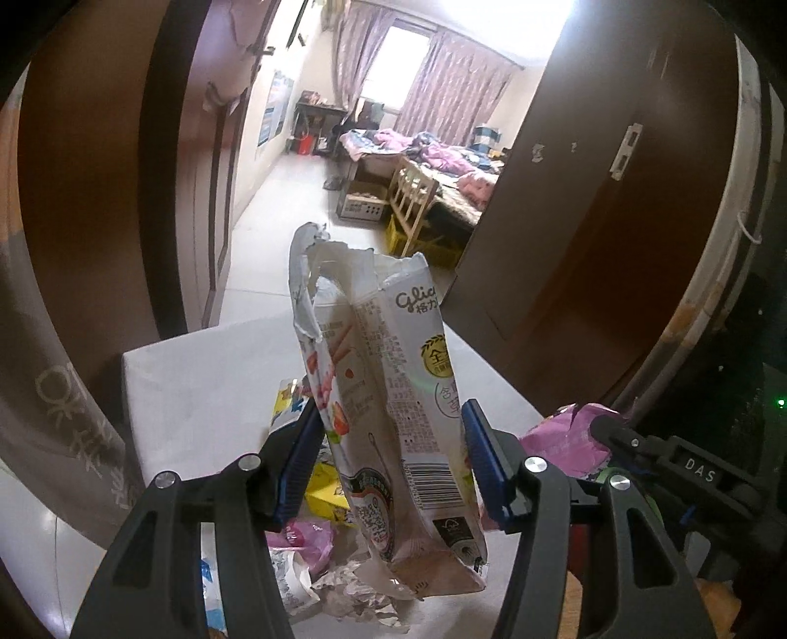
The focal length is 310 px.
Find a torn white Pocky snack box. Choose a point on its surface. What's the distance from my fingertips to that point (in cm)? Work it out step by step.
Where the fingertips would meet: at (392, 416), depth ≈ 13.1 cm
Torn white Pocky snack box: at (370, 331), depth ≈ 9.7 cm
Forward = object depth - fingertip depth = 9.7 - 13.1 = -3.4 cm
Right of the fingertips ≈ -0.7 cm
Down from the fingertips ≈ -3.6 cm
Straight-line distance = sqrt(forward^2 + right^2 + down^2) = sqrt((-3.4)^2 + (-0.7)^2 + (-3.6)^2) = 5.0 cm
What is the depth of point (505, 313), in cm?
91.2
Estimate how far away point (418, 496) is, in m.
0.097
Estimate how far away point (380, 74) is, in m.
3.248
